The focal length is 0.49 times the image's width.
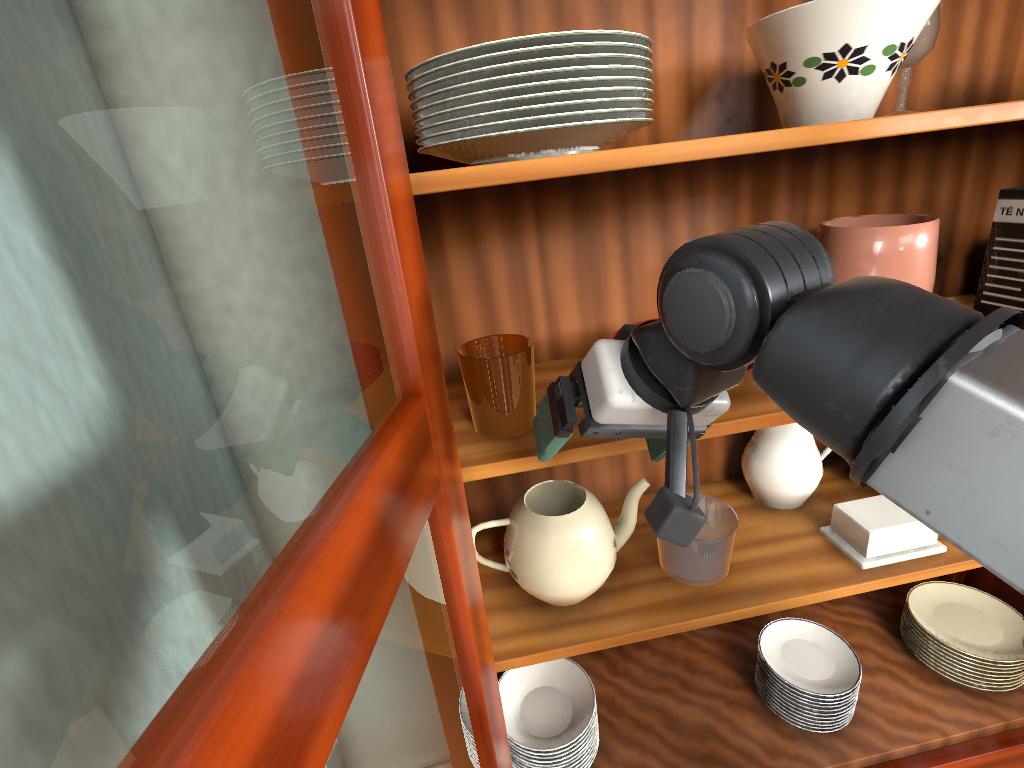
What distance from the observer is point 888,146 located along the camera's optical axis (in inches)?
27.69

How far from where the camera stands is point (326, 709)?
20.5 centimetres

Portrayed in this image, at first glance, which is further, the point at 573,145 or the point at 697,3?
the point at 697,3

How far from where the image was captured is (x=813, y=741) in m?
0.774

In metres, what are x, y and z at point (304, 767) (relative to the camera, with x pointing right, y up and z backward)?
(-0.075, -0.139, -0.188)

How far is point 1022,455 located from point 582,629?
1.715 ft

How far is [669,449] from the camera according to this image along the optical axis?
1.040 ft

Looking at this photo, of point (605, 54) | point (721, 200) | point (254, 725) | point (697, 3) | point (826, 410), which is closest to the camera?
point (254, 725)

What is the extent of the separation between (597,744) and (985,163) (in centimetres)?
100.6

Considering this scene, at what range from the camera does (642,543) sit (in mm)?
742

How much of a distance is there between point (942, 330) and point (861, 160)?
0.657 m

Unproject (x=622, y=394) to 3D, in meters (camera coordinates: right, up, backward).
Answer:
(0.071, -0.007, -0.331)

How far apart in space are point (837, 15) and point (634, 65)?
0.610ft

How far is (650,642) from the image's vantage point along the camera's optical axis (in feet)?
3.160

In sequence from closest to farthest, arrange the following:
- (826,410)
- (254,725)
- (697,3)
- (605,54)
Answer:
(254,725)
(826,410)
(605,54)
(697,3)

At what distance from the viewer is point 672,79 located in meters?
0.633

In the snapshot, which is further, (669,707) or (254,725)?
(669,707)

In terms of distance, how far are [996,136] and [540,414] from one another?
32.01 inches

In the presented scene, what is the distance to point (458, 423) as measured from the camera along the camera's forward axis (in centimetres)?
58.4

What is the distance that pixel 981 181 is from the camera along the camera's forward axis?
29.22 inches

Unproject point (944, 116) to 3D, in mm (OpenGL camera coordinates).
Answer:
(368, 228, -439)

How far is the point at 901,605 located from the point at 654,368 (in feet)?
3.340

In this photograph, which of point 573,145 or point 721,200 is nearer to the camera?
point 573,145
